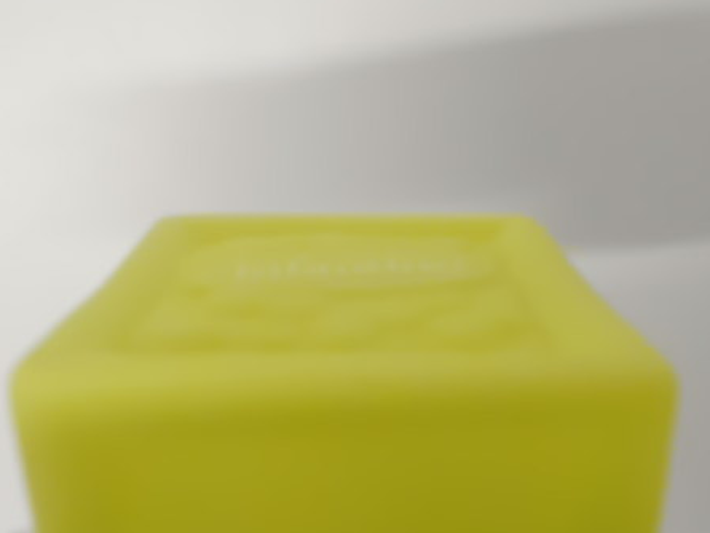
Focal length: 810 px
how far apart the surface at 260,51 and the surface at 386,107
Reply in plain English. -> Between the surface at 260,51 and the surface at 386,107, the distance is 38 mm.
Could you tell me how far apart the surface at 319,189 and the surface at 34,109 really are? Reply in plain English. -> The vector from the surface at 319,189 to the surface at 34,109 has a length of 82 mm.
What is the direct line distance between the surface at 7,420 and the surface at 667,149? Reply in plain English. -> Between the surface at 7,420 and the surface at 667,149, the distance is 214 mm.
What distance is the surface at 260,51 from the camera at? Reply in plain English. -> From where the picture was taken, the surface at 260,51 is about 221 mm away.
